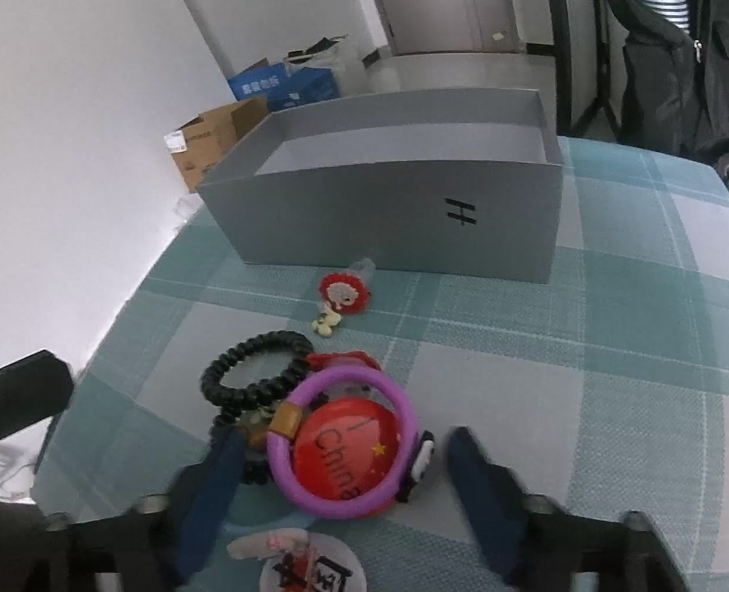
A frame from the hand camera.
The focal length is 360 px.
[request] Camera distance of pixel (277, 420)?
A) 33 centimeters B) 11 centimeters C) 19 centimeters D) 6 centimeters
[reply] B
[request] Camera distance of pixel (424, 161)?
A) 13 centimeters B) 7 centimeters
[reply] A
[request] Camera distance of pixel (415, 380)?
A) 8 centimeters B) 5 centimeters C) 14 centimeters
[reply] C
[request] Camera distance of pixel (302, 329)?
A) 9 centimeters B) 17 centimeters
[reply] B
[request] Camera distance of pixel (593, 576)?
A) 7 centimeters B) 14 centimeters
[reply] A
